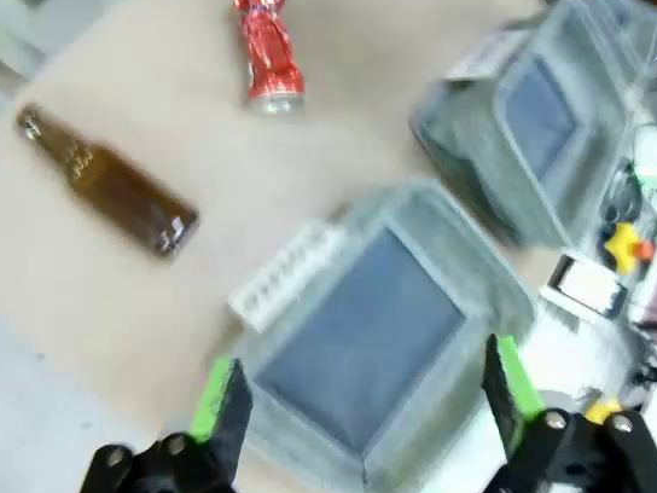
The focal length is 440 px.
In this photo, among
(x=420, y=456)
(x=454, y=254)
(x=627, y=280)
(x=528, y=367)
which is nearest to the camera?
(x=420, y=456)

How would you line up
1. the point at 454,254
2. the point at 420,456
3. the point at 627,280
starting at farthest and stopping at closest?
the point at 627,280, the point at 454,254, the point at 420,456

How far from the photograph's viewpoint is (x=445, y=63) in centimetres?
48.6

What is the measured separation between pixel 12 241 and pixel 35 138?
96 mm

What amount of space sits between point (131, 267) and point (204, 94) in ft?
0.572

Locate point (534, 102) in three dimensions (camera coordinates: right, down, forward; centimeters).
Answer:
(28.0, -19.7, 53.1)

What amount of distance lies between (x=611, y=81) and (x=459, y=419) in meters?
0.496

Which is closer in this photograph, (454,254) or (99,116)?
(99,116)

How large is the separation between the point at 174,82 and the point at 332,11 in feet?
0.626

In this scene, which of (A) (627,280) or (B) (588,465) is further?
(A) (627,280)

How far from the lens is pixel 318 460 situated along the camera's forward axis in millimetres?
395

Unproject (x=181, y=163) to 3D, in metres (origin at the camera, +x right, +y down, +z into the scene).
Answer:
(-0.135, -0.075, 0.383)

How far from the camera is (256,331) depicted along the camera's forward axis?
342mm

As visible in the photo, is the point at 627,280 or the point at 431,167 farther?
the point at 627,280

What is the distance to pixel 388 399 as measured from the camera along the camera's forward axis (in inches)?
17.79

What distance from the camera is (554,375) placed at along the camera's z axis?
725mm

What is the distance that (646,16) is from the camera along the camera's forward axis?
63.2cm

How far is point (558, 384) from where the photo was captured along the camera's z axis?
73.0cm

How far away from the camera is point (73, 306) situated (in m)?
0.346

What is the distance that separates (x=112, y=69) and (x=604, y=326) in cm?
95.4

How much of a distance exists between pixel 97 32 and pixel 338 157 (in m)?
0.278

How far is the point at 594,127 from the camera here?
0.561 m

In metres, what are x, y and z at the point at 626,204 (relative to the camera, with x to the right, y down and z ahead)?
(0.649, -0.091, 0.802)
